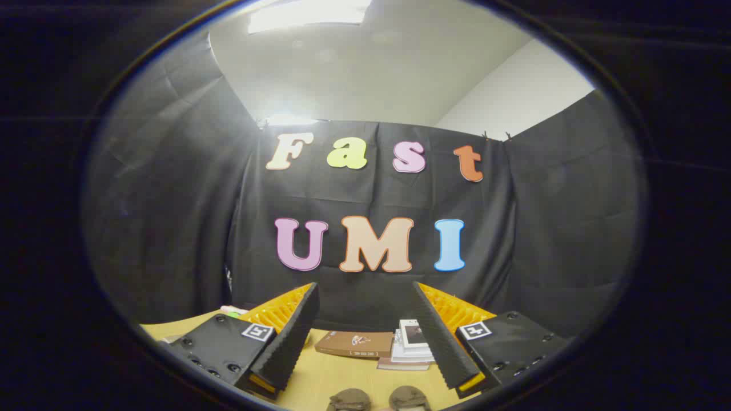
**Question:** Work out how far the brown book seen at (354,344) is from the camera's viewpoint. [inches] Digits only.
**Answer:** 20

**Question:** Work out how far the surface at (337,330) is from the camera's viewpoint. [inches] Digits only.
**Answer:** 30

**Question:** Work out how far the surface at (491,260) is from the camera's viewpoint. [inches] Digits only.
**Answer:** 32

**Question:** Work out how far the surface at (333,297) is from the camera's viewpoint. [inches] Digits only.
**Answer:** 33

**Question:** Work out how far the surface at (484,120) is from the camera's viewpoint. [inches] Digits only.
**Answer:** 57

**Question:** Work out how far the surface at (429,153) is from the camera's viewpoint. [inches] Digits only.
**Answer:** 41

